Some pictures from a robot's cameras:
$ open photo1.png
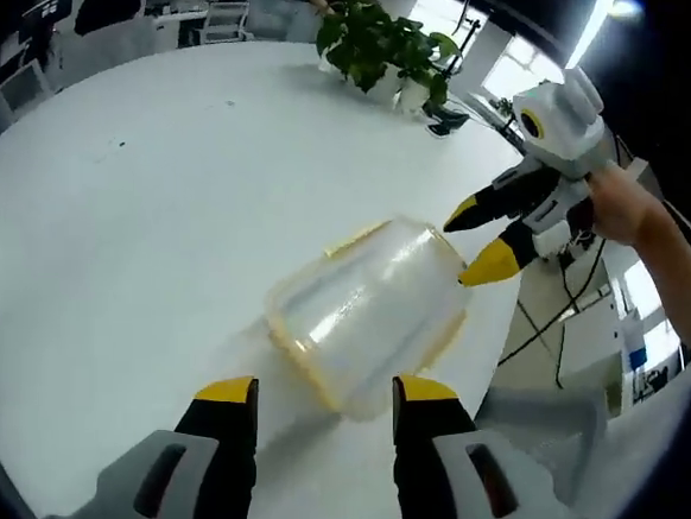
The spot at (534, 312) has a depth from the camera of 1729 mm.
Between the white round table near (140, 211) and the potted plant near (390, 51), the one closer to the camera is the white round table.
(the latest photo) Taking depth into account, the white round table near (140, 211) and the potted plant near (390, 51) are 569 mm apart.
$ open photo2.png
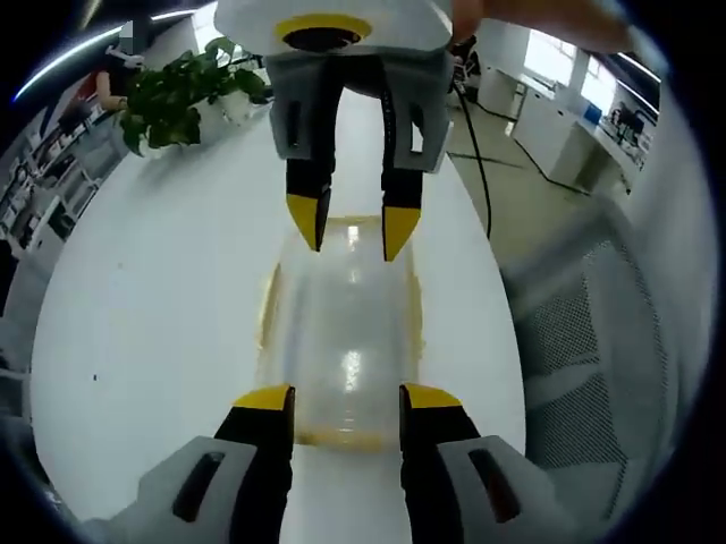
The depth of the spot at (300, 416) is 188 mm.
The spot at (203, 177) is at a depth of 380 mm.
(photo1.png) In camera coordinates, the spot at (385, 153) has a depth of 435 mm.
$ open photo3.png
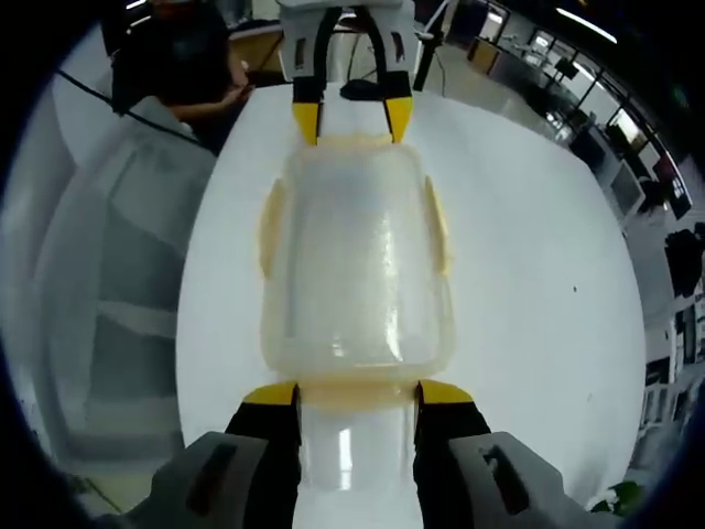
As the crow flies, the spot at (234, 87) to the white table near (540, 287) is 997 mm.
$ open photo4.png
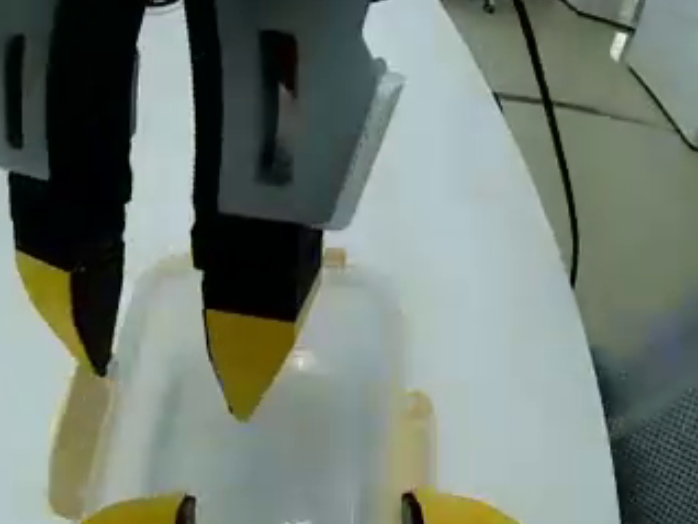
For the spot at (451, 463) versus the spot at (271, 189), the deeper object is the spot at (451, 463).
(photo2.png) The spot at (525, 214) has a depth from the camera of 1403 mm.
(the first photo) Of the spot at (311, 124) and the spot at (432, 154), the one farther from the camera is the spot at (432, 154).
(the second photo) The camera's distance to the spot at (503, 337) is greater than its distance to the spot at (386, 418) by 35 mm.
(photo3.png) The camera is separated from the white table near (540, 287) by 265 mm.
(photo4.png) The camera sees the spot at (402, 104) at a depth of 393 mm.
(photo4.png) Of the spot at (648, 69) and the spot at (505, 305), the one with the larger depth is the spot at (648, 69).
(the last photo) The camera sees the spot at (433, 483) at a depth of 203 mm.
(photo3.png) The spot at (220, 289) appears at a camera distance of 221 mm.
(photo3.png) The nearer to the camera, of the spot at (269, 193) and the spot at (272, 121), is the spot at (269, 193).
